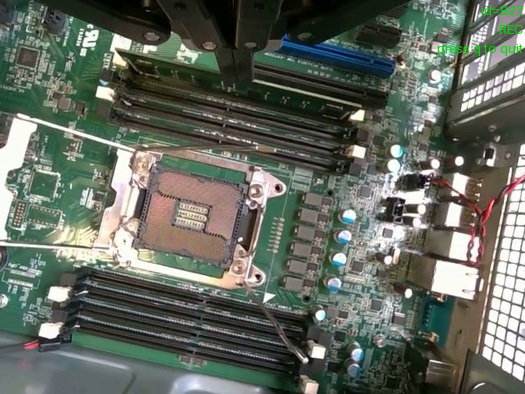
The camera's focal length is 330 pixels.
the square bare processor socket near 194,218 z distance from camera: 200 mm
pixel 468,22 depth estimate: 208 mm
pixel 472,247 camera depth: 178 mm
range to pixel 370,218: 205 mm
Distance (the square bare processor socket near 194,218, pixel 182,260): 27 mm
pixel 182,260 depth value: 199 mm
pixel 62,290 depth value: 180 mm
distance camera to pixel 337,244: 204 mm
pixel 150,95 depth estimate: 197 mm
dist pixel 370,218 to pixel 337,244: 27 mm
